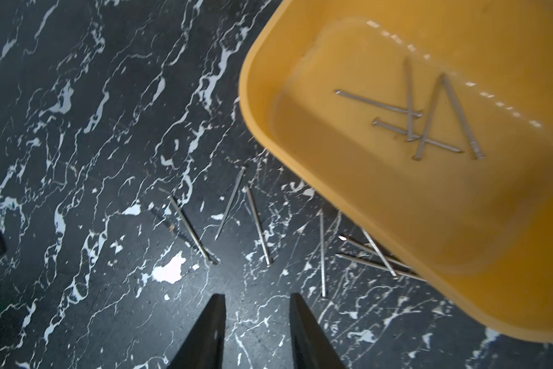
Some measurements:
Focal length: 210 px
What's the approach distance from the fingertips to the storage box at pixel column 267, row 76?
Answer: Approximately 13.4 cm.
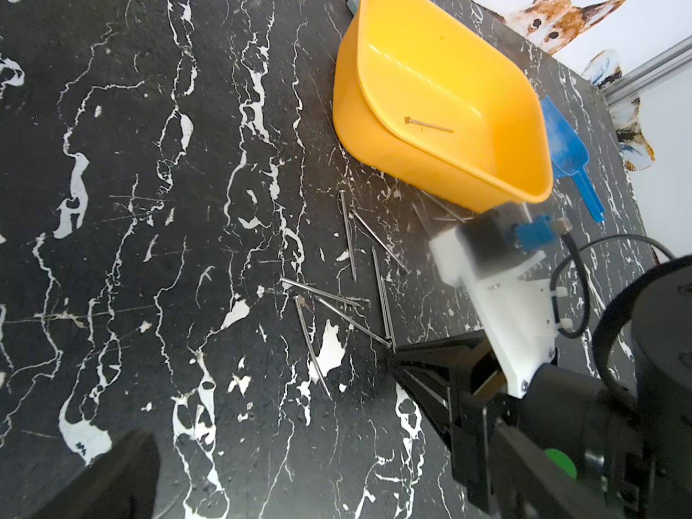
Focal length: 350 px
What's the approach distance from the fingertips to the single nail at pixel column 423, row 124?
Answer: Approximately 32.8 cm.
